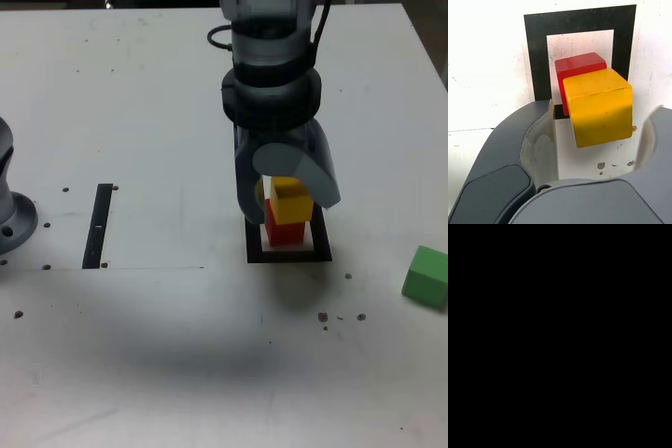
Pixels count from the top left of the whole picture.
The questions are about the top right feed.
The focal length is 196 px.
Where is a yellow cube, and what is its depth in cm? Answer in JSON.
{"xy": [600, 117], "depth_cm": 12.8}
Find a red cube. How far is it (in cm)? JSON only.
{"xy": [577, 62], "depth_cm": 16.4}
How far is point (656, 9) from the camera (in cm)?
16.9
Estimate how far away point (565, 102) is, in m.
0.166
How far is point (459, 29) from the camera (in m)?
0.171
